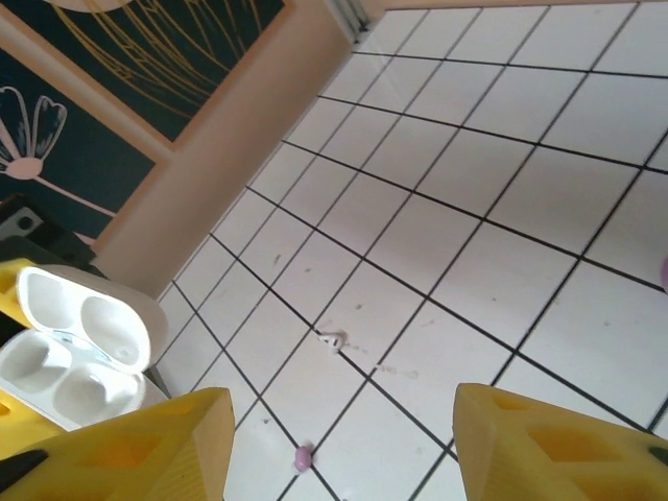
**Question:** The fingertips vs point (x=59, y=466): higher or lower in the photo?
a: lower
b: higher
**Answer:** b: higher

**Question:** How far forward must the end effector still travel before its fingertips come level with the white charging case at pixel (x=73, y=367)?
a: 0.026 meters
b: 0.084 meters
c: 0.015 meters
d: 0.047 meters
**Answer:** a: 0.026 meters

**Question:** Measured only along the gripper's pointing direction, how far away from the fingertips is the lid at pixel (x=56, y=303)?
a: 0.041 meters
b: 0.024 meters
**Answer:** a: 0.041 meters

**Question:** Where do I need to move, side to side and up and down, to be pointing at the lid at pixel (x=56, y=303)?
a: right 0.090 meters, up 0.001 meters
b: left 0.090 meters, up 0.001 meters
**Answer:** b: left 0.090 meters, up 0.001 meters

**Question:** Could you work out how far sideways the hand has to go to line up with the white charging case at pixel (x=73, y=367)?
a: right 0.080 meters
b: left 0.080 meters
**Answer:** b: left 0.080 meters

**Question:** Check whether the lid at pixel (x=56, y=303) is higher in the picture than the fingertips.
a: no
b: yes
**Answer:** b: yes

